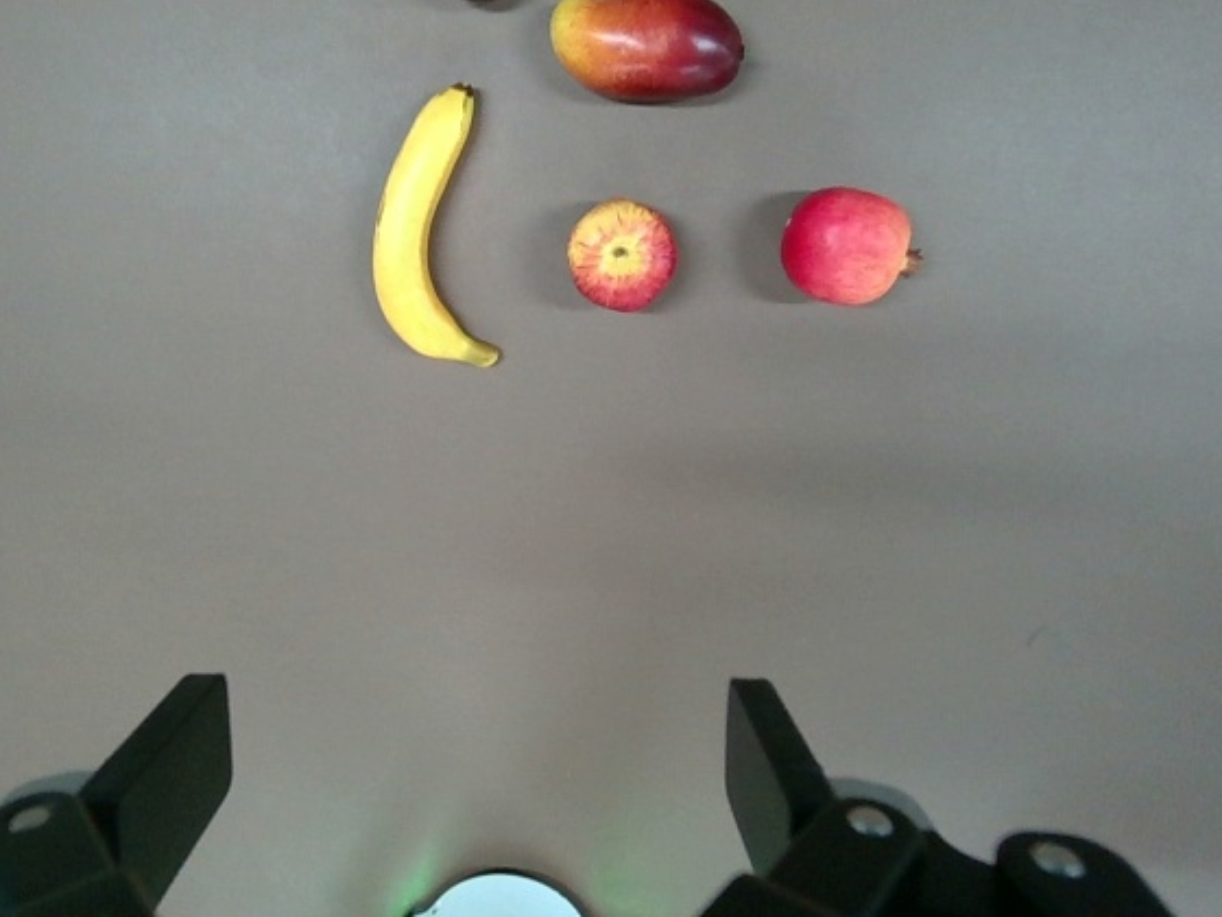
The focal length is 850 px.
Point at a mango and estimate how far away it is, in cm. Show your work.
Position in the image: (647, 42)
Edge pixels: (553, 43), (743, 43)
Apparent size = 743 - 553 = 190 px
Actual size ≈ 11.8 cm
Depth = focal length * actual size / apparent size = 850 * 11.8 / 190 = 52.8 cm
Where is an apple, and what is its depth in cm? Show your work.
Position in the image: (625, 258)
Edge pixels: (604, 307), (639, 203)
Apparent size = sqrt((639 - 604)^2 + (307 - 203)^2) = 110 px
Actual size ≈ 6.9 cm
Depth = focal length * actual size / apparent size = 850 * 6.9 / 110 = 53.3 cm
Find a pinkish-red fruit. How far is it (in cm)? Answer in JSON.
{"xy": [845, 245], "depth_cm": 51.6}
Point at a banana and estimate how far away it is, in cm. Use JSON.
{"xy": [417, 232], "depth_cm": 57.5}
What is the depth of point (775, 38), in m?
0.558
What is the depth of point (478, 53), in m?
0.577
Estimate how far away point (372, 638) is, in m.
0.687
